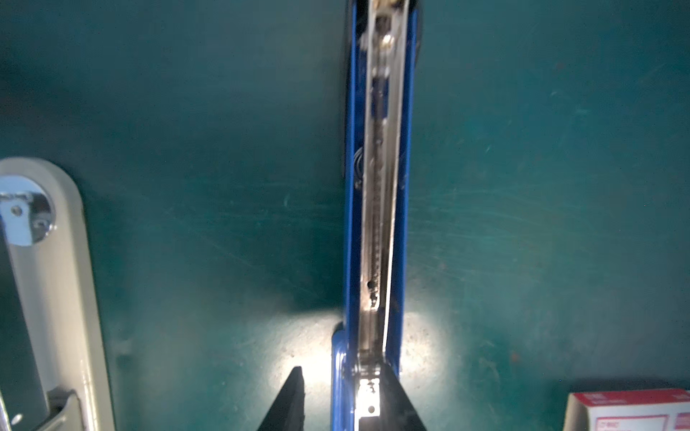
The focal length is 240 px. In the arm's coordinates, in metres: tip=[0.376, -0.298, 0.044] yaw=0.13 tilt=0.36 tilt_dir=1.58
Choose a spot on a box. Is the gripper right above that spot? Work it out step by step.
Box: at (621, 413)
Spot straight below the gripper: (335, 344)
Offset right in the image: about 0.156 m
Offset up in the image: about -0.042 m
Image right, in the arm's axes = (cos(yaw), sin(yaw)) = (cos(0.13), sin(0.13)) = (0.992, 0.130)
Image up, in the arm's axes = (-sin(yaw), cos(yaw)) = (-0.130, 0.992)
Move = offset right * image right + offset up * image up = 0.156 * (0.992, 0.130) + (-0.042) * (-0.130, 0.992) = (0.160, -0.021) m
Goal = tip + move = (0.376, -0.298) + (0.160, -0.021) = (0.536, -0.319) m
Length of the move = sqrt(0.160^2 + (-0.021)^2) = 0.161 m
Lined up (within 0.02 m)? 0.161 >= 0.02, so no
